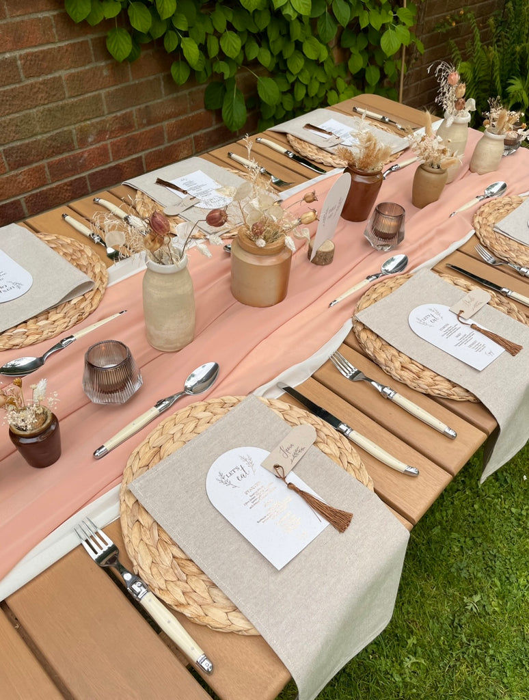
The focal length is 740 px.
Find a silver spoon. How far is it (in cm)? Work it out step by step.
Location: (163, 405)
Endpoints: (93, 456), (216, 366)
Span in pixels = √((216 − 93)² + (456 − 366)²) = 152 px
Real span ≈ 20.5 cm
Distance from the camera = focal length × real span / span in pixels = 740 × 20.5 / 152 = 99.8 cm
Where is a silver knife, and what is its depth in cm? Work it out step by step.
Location: (351, 433)
Endpoints: (277, 383), (417, 475)
Span in pixels = √((417 − 277)² + (475 − 383)²) = 168 px
Real span ≈ 21.9 cm
Distance from the camera = focal length × real span / span in pixels = 740 × 21.9 / 168 = 96.5 cm
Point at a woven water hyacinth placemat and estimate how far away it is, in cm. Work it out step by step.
Location: (157, 541)
Endpoints: (151, 587), (277, 400)
Span in pixels = √((277 − 151)² + (587 − 400)²) = 225 px
Real span ≈ 26.0 cm
Distance from the camera = focal length × real span / span in pixels = 740 × 26.0 / 225 = 85.5 cm
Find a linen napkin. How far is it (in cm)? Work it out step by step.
Location: (344, 120)
Endpoints: (271, 127), (406, 140)
Span in pixels = √((406 − 271)² + (140 − 127)²) = 136 px
Real span ≈ 29.4 cm
Distance from the camera = focal length × real span / span in pixels = 740 × 29.4 / 136 = 160.0 cm
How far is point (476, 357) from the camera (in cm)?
105.2
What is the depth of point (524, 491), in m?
1.55
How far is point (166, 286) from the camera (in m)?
1.00
